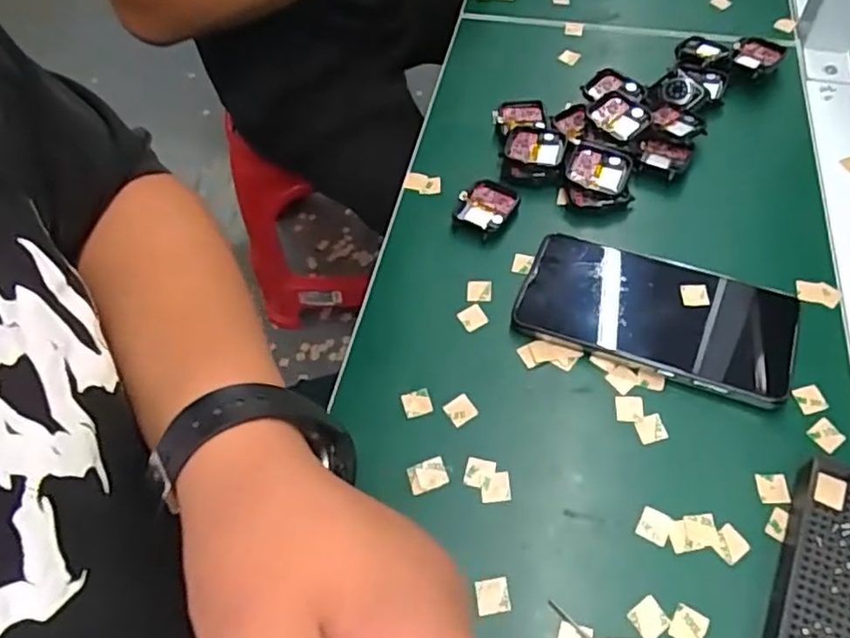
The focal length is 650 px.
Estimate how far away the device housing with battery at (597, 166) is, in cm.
46.4
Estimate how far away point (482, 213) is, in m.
0.452
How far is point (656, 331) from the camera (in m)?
0.392
